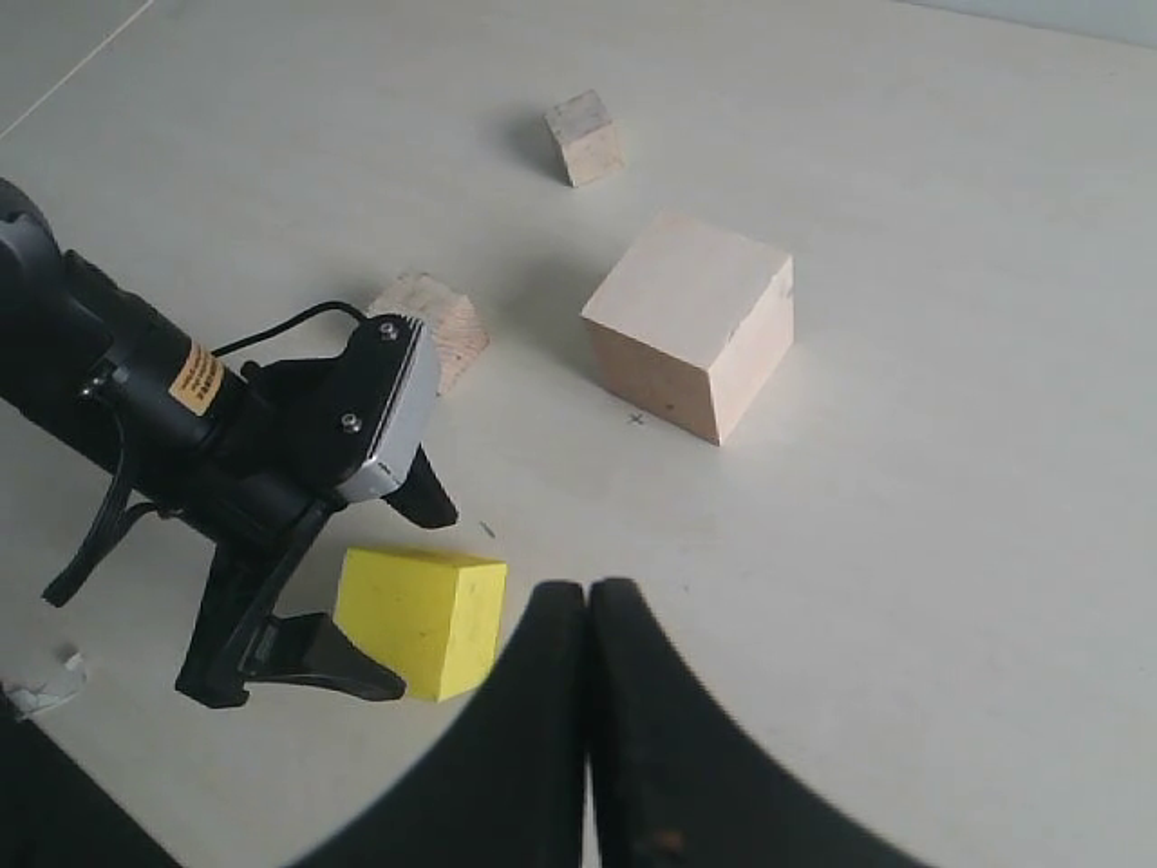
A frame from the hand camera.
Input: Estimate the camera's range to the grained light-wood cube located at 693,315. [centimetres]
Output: 44.7 cm.
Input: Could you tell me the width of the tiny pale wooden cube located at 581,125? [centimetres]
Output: 4.0 cm.
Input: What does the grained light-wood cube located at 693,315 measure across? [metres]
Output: 0.108 m.
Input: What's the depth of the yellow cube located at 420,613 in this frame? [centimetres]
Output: 41.5 cm.
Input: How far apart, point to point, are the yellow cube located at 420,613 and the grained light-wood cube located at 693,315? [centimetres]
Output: 19.6 cm.
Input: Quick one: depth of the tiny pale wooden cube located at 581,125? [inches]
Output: 23.6 in.
